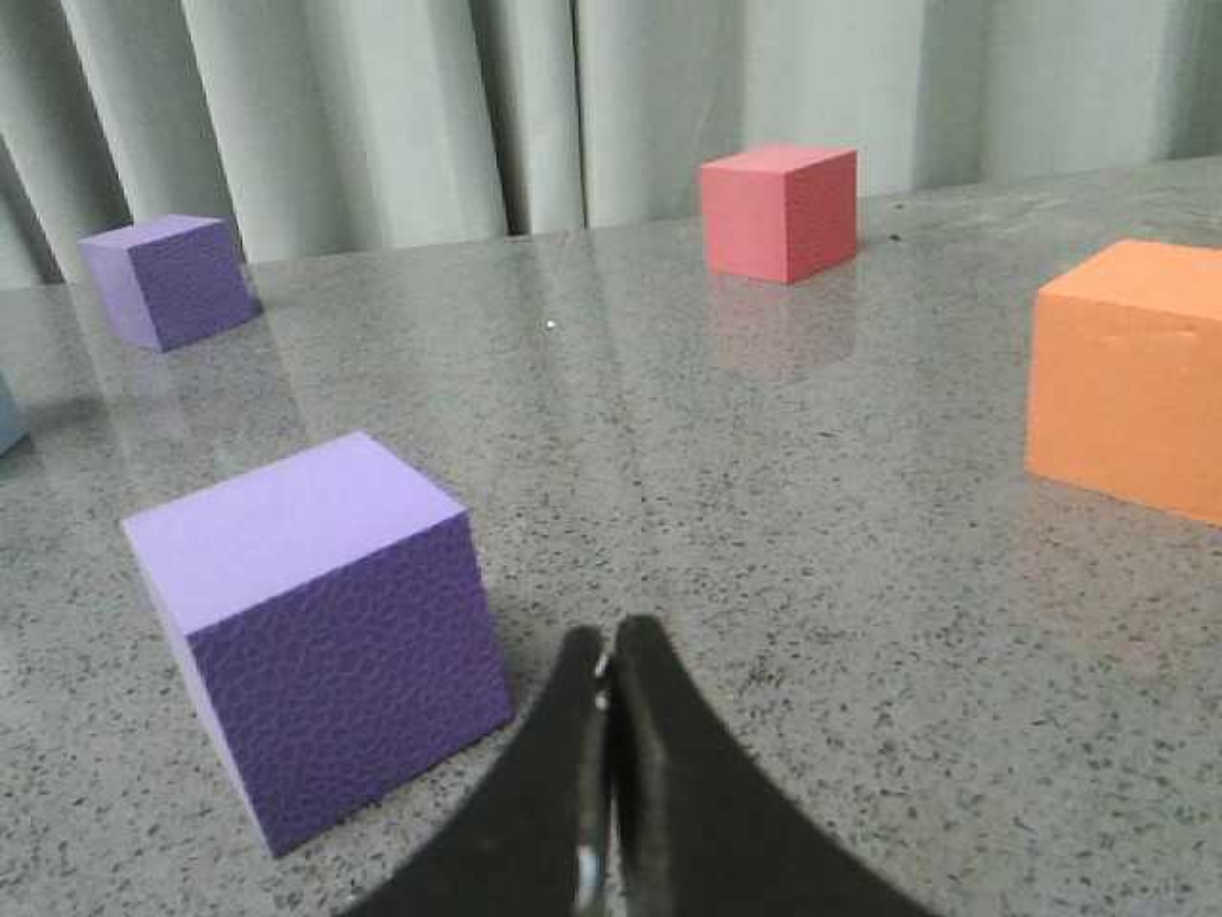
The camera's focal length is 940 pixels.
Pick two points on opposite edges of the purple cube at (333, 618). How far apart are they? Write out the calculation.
Physical size ~ 8.3 cm
Edge pixels: (271, 464), (400, 783)
Size in the image = sqrt((400 - 271)**2 + (783 - 464)**2) = 344 px
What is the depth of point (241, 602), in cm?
18.5
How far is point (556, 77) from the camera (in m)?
0.64
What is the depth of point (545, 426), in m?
0.39
